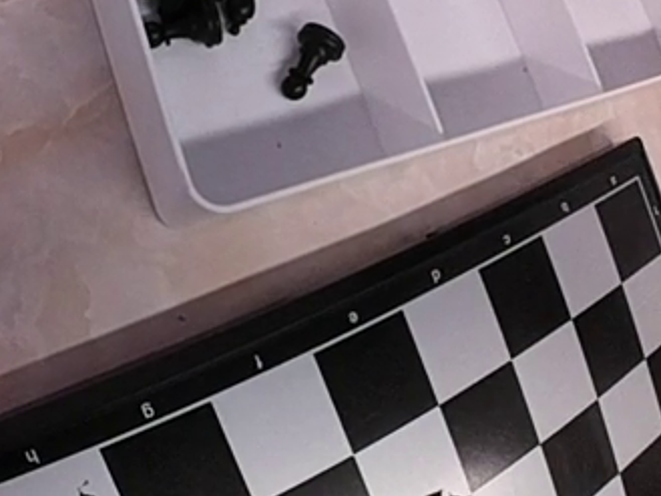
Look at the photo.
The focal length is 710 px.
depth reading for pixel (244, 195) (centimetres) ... 20.8
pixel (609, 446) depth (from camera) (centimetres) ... 24.1
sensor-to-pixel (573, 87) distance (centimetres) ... 25.4
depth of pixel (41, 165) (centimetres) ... 18.4
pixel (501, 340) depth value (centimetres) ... 22.4
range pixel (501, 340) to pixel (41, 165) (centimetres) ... 15.0
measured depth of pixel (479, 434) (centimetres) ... 21.5
